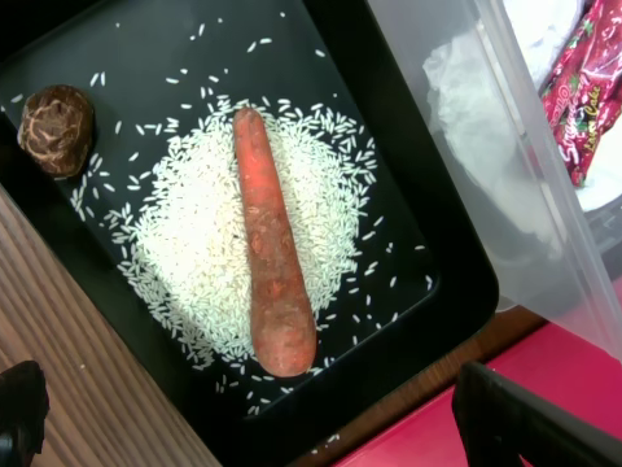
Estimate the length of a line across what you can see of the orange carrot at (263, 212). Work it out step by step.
Real size: about 14.3 cm
Opposite edges: (246, 108), (290, 375)
Size in the image = sqrt((290 - 246)^2 + (375 - 108)^2) = 271 px
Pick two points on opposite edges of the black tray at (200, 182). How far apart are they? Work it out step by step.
Real size: about 18.7 cm
Opposite edges: (75, 279), (383, 42)
Size in the image = sqrt((383 - 75)^2 + (279 - 42)^2) = 389 px
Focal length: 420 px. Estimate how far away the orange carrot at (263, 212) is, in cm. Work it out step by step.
Depth = focal length * real size / size in the image = 420 * 14.3 / 271 = 22.2 cm
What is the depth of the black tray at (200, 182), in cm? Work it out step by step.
Depth = focal length * real size / size in the image = 420 * 18.7 / 389 = 20.2 cm
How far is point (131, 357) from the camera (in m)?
0.25
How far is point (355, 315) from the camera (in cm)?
26.9
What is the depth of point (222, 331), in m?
0.25
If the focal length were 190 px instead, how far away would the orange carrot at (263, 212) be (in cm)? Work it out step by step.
Depth = focal length * real size / size in the image = 190 * 14.3 / 271 = 10.0 cm
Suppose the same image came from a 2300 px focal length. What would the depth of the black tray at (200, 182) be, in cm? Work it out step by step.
Depth = focal length * real size / size in the image = 2300 * 18.7 / 389 = 110.6 cm
